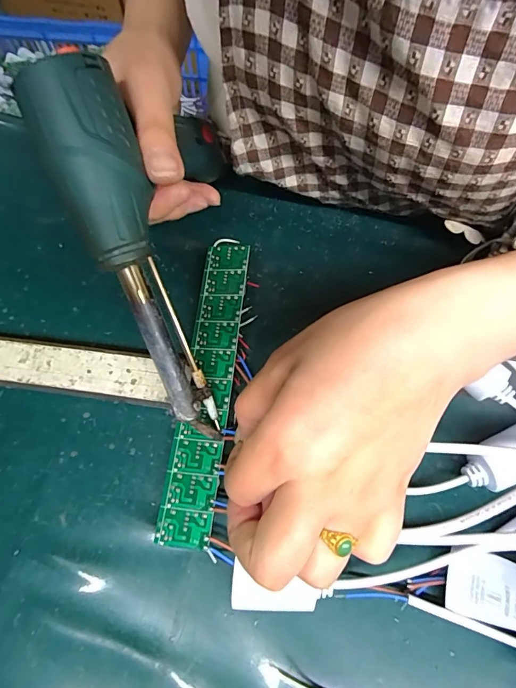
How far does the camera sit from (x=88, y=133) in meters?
0.171

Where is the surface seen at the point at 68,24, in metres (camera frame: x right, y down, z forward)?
(-0.410, -0.691, 0.873)

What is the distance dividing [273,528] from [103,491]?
0.126 meters

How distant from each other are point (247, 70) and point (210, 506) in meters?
0.227

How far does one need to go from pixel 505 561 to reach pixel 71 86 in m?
0.298

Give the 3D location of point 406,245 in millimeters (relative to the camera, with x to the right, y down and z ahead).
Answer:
(112, -74, 304)

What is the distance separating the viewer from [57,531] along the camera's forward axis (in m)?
0.232

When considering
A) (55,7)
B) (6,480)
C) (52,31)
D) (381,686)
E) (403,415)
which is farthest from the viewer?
(55,7)

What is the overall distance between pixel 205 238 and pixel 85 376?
0.137 m

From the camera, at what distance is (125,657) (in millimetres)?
209

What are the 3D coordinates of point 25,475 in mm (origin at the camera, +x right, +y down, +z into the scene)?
(-140, 79, 243)

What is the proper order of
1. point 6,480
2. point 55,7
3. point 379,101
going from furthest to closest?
point 55,7, point 6,480, point 379,101

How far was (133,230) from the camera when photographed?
0.186 meters

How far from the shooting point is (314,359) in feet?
0.547

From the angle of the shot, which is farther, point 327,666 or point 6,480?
point 6,480

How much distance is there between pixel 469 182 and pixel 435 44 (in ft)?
0.226

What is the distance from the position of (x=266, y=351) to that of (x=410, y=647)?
0.601ft

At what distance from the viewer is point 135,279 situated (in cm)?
19.5

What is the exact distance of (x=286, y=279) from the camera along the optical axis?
29.5 centimetres

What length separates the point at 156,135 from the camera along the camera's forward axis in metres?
0.193

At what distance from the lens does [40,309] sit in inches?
11.17

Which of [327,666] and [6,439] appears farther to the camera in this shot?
[6,439]
